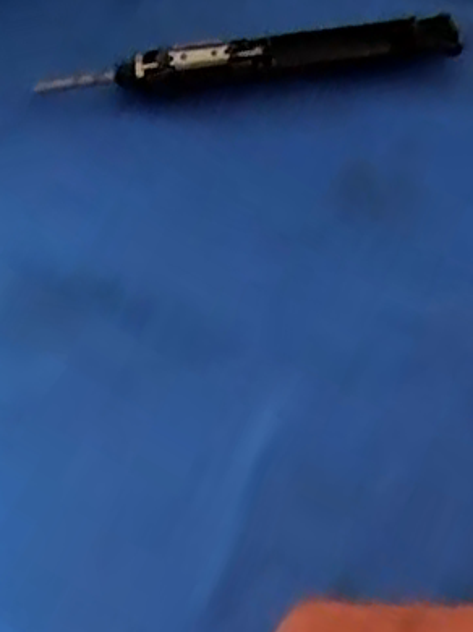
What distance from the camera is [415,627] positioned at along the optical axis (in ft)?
0.889

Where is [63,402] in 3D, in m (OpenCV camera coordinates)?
(-0.056, 0.027, 0.350)

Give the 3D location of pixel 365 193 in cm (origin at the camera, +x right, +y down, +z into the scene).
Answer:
(4.8, -4.6, 37.3)

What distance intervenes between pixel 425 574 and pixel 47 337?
147mm

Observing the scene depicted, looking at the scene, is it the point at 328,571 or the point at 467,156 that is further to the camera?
the point at 467,156

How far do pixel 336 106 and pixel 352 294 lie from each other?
7.8 centimetres

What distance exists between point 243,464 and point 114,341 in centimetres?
6.4

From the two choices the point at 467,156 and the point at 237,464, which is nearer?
the point at 237,464

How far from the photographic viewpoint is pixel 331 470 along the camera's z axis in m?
0.331

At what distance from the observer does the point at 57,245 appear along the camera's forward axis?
37.3 centimetres

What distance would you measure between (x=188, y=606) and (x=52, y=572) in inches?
1.68

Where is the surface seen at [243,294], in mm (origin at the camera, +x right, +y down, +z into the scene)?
(3, -8, 358)

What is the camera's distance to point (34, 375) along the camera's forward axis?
355mm

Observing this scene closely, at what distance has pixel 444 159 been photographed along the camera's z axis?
0.376 metres

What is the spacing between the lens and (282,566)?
12.59 inches

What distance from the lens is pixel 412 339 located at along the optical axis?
35.2cm

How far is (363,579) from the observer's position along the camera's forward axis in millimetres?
319

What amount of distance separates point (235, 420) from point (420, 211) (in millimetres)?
104

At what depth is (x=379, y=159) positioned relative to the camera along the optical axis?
37.5 cm

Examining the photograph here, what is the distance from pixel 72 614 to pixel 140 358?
80 mm

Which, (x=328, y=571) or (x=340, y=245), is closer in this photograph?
(x=328, y=571)
